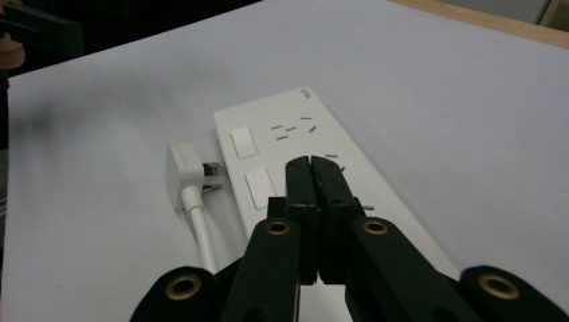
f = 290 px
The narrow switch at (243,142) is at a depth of 0.203 meters.
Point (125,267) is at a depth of 0.173 meters.
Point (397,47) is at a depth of 0.330 meters.
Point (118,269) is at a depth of 0.173 meters.
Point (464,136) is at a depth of 0.221 meters.
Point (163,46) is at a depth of 0.399 meters.
